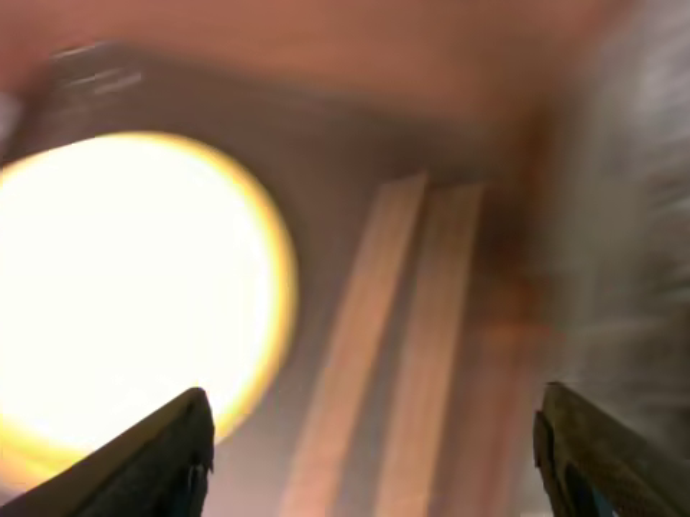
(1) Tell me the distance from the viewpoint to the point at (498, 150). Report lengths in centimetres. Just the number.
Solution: 29.0
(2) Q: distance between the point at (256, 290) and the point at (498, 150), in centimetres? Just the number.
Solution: 17.3
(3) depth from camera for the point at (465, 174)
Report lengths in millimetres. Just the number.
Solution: 284
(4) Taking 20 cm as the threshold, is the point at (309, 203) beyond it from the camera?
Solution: yes
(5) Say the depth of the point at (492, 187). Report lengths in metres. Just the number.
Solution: 0.284
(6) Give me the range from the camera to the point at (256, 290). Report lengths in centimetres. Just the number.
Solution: 27.1
